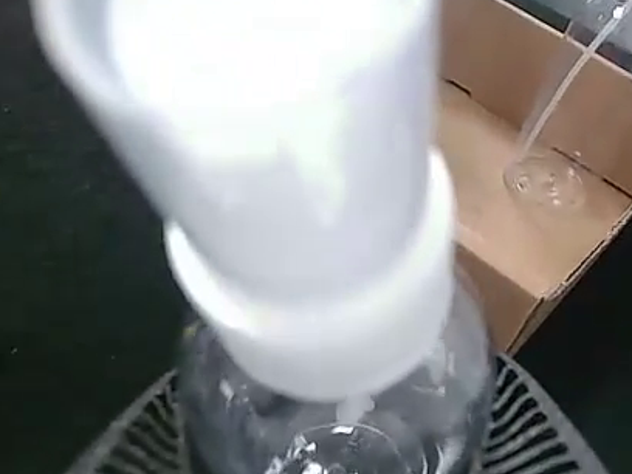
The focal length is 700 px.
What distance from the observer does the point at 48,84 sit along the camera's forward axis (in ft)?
0.996

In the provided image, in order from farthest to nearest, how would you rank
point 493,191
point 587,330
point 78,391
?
point 493,191
point 587,330
point 78,391

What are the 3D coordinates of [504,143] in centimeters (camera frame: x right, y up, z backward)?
(8.6, 4.3, -31.9)

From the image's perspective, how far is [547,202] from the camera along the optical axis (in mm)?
295

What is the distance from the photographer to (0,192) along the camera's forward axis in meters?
0.261

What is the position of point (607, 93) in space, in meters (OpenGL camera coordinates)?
(0.116, 0.057, -0.275)

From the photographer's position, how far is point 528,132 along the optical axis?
304 mm

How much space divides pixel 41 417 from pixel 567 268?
7.61 inches

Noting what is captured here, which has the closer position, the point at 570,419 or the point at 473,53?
the point at 570,419

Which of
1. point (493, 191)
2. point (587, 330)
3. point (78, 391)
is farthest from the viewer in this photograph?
point (493, 191)

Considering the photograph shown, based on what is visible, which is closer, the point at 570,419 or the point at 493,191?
the point at 570,419

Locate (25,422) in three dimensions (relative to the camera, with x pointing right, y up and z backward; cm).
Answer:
(-8.2, -5.3, -20.7)

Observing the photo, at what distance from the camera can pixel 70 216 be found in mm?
258

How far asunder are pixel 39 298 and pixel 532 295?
0.510 feet

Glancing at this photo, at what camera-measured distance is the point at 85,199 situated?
26.4 centimetres

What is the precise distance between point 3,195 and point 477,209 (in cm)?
18.0

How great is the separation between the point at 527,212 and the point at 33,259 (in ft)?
0.622

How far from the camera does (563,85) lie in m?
0.285

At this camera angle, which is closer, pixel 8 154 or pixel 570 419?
pixel 570 419

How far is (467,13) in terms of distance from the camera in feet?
1.034

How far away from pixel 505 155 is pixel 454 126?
0.028 meters

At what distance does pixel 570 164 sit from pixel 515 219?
0.047 meters

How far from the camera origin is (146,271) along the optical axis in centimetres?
24.6
